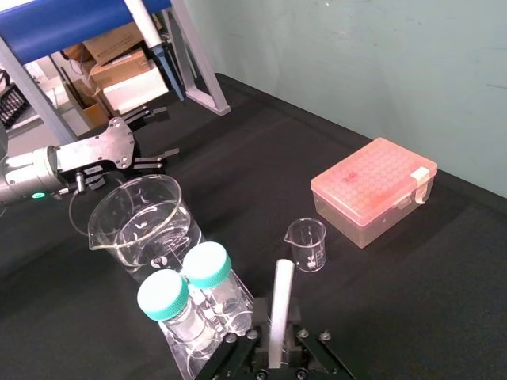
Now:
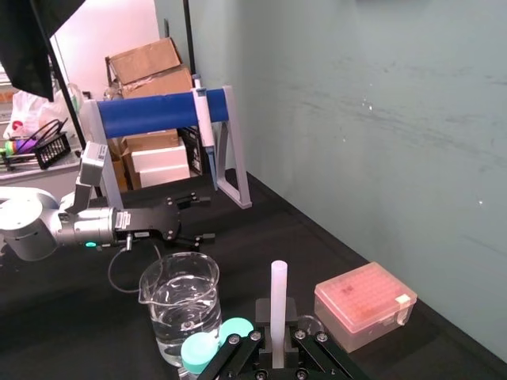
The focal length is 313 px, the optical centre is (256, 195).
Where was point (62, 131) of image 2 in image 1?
[11, 82]
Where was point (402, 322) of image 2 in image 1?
[421, 200]
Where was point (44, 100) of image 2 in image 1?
out of view
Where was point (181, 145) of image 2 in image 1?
[153, 68]
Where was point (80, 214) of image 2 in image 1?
[10, 164]
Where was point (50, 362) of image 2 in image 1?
[37, 325]
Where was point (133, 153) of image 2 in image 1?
[105, 90]
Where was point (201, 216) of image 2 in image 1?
[176, 135]
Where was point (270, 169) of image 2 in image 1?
[253, 69]
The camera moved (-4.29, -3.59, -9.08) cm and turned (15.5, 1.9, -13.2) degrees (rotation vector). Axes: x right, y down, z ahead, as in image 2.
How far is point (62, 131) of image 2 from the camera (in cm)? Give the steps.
Match in image 1: (11, 82)
Lens distortion: small
With the camera's turn undone = (11, 82) rotated by (-15.5, -1.9, 13.2) degrees = (36, 119)
Shift in x = 36 - 62 = -26 px
Pixels from centre = 36 - 256 = -220 px
Depth = (focal length * move right - pixels from centre * move ahead) / shift = (313 * (-4.29) - (-220) * (-9.08)) / (-26) = (-1342.77 - 1997.6) / (-26) = -3340.37 / (-26) = 128.5 cm
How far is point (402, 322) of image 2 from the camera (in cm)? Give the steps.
Match in image 1: (421, 200)
Lens distortion: small
With the camera's turn undone = (421, 200) rotated by (-15.5, -1.9, 13.2) degrees = (402, 325)
Shift in y = 325 - 322 = 3 px, too small to triangulate
Depth: about 43.2 cm
